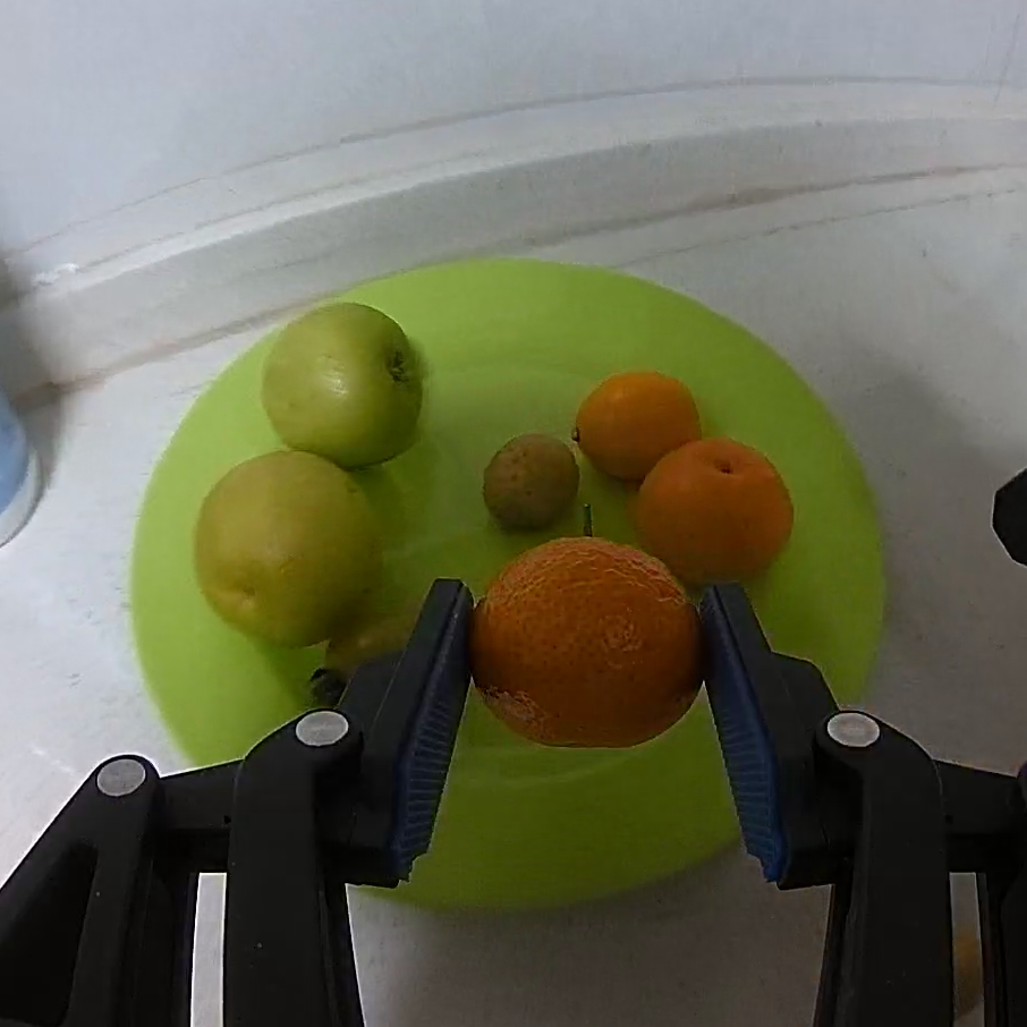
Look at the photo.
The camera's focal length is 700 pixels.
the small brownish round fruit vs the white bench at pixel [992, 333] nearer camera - The small brownish round fruit
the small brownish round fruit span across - 2.8 centimetres
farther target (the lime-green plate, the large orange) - The lime-green plate
